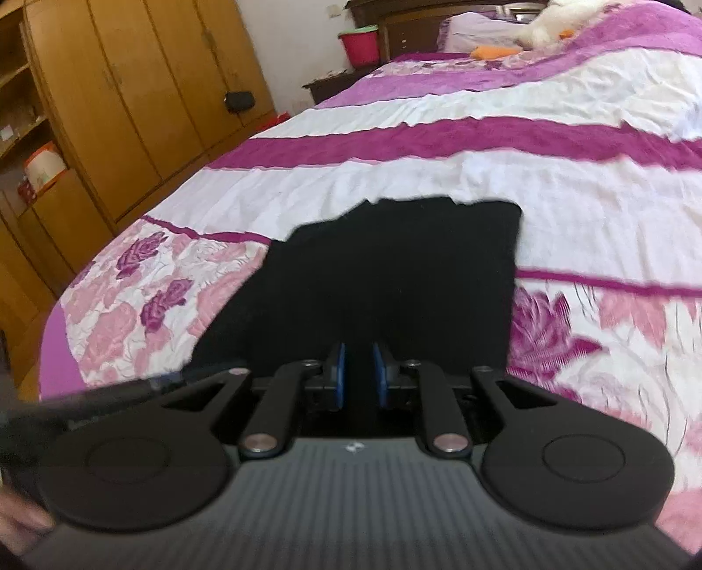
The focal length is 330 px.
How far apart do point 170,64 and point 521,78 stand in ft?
6.719

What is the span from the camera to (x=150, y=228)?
564 millimetres

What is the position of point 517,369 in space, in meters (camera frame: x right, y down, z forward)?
(0.101, 0.062, 0.181)

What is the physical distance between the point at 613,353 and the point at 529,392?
0.151m

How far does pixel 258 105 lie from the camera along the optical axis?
226.9 centimetres

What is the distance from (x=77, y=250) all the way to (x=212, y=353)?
6.186 ft

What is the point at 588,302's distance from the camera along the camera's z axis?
0.193 metres

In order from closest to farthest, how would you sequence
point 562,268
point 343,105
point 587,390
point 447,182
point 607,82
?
point 587,390 → point 562,268 → point 447,182 → point 607,82 → point 343,105

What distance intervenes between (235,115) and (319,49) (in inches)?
30.77

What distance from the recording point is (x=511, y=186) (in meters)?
0.314

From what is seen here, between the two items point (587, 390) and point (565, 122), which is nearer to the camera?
point (587, 390)

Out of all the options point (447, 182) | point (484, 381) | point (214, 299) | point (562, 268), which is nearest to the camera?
point (484, 381)

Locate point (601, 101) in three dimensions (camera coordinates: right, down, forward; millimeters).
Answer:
(481, -333, 437)

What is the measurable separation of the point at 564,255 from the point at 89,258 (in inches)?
82.80

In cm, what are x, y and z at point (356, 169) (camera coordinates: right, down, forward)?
(0.0, -14.6, 45.5)

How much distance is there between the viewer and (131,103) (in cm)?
140.7

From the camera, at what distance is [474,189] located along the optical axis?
331mm

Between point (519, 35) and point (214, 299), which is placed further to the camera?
point (519, 35)

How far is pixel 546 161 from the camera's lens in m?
0.330

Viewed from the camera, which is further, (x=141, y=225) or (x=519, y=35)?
(x=519, y=35)

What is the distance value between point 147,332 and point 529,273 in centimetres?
38.3

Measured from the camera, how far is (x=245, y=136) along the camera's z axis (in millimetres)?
2219

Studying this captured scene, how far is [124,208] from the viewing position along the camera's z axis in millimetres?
1536
